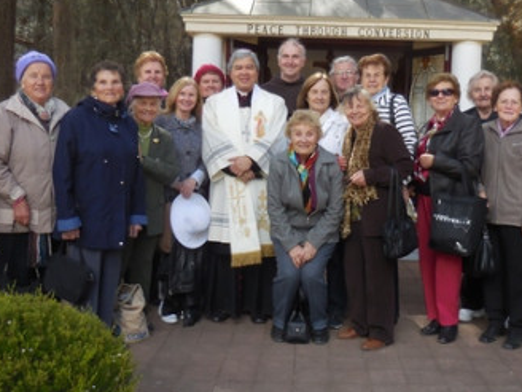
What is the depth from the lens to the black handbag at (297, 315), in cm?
480.9
